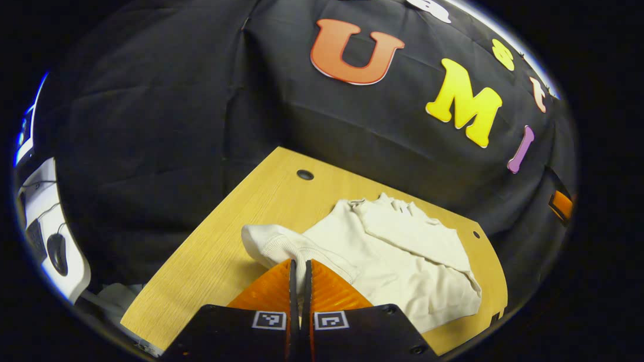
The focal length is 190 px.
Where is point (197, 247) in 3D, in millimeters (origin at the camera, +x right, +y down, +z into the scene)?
(-194, 121, 233)

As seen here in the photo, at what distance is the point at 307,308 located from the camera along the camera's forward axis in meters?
0.074

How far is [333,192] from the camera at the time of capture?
52.2cm

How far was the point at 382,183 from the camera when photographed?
0.741 metres

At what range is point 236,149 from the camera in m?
0.708

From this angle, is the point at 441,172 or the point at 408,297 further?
the point at 441,172

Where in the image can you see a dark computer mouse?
(56,253)

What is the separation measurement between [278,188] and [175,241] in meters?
0.646

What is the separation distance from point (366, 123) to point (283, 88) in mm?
325

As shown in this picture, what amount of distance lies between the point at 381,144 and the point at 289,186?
0.392 m

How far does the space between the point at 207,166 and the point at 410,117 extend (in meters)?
0.797

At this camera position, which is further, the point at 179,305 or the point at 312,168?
the point at 312,168

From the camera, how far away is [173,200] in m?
0.563

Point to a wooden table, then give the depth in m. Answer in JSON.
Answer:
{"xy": [234, 227], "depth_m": 0.299}

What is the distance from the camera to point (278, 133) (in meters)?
0.677

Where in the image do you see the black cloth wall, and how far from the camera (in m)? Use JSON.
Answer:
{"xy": [164, 121], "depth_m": 0.401}

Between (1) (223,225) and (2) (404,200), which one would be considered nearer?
(1) (223,225)

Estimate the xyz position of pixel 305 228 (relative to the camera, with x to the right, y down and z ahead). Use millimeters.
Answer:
(-32, 107, 363)

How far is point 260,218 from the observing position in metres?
0.342

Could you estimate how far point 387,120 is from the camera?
610 millimetres
